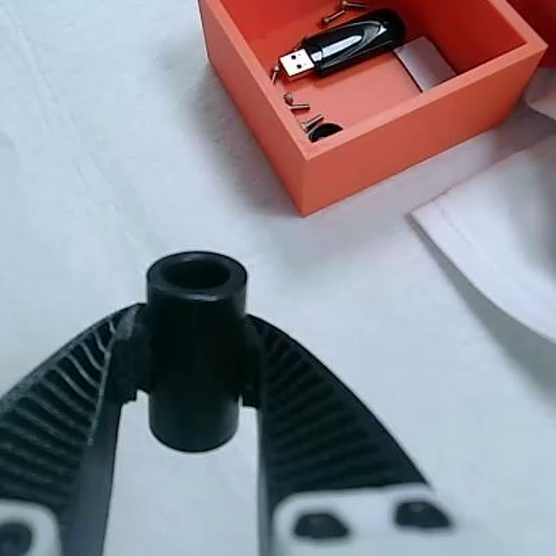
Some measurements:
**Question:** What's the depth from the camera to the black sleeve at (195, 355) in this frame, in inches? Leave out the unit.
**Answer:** 5.0

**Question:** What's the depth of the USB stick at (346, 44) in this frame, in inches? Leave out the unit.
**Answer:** 11.1

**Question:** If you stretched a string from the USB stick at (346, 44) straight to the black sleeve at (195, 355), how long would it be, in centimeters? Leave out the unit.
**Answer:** 20.4

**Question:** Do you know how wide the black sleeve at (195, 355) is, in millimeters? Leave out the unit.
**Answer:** 25

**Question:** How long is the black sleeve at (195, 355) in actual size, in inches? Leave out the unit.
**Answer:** 1.8

